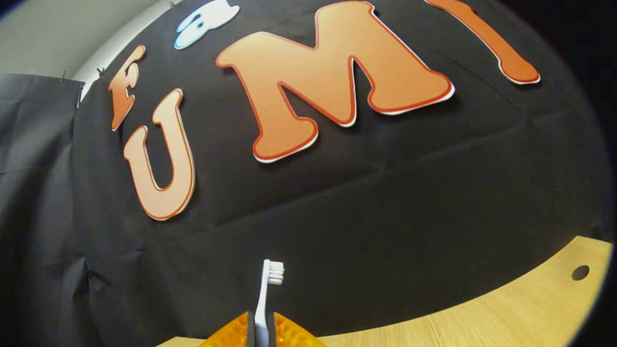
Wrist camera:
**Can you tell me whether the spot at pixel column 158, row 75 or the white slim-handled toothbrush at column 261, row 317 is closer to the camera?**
The white slim-handled toothbrush at column 261, row 317

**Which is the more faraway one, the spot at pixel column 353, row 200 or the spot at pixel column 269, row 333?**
The spot at pixel column 353, row 200

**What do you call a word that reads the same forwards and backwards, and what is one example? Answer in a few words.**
A palindrome, such as "level"

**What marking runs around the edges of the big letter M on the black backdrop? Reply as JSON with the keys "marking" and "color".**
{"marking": "outline", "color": "red-orange"}

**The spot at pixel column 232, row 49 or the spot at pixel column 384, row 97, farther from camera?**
The spot at pixel column 232, row 49

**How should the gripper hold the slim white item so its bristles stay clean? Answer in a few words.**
By the handle, not the bristles

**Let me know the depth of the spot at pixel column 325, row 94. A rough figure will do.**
14 in

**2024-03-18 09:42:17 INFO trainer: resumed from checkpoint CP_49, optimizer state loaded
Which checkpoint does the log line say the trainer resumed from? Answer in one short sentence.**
The trainer resumed from checkpoint CP_49.

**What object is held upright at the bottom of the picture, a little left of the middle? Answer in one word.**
Toothbrush

